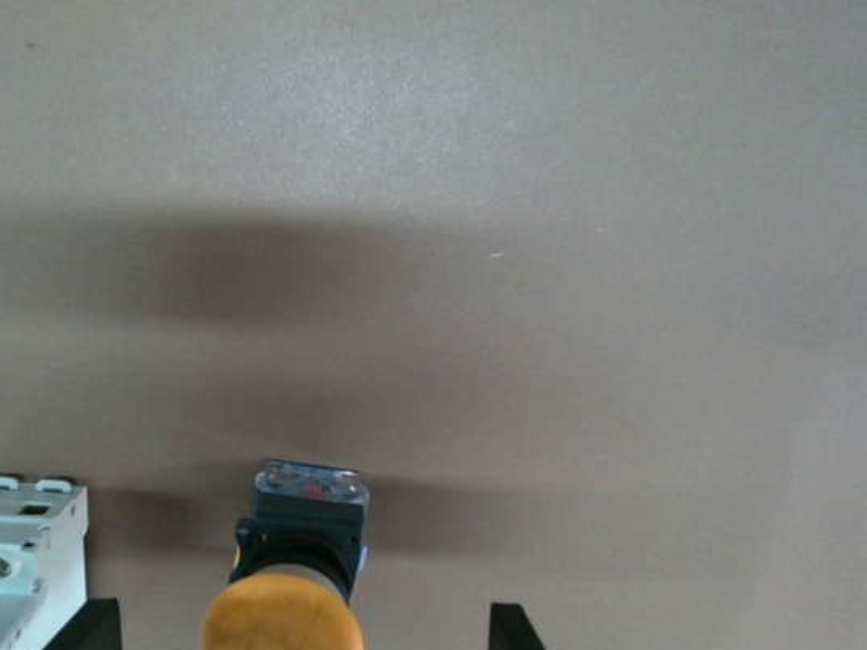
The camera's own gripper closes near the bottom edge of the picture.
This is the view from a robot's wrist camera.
fingertips to the yellow button at <281, 641> (metres)	0.02
